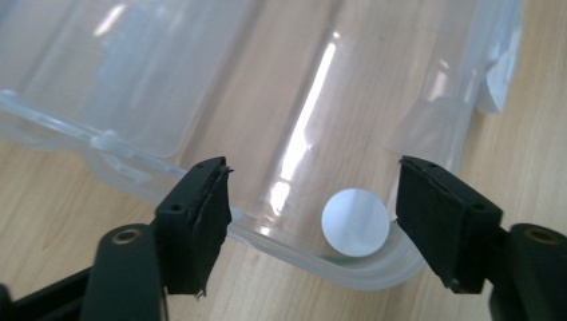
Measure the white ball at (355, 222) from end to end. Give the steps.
Real size ≈ 5.1 cm
Edges: (355, 189), (355, 257)
Size in pixels = 257 - 189 = 68 px
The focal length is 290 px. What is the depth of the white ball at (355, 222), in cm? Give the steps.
Depth = focal length · real size / size in pixels = 290 · 5.1 / 68 = 21.8 cm
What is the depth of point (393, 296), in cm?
21.0
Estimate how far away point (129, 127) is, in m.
0.27
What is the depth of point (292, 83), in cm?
25.7
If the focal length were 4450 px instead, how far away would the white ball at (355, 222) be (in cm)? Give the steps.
Depth = focal length · real size / size in pixels = 4450 · 5.1 / 68 = 333.8 cm
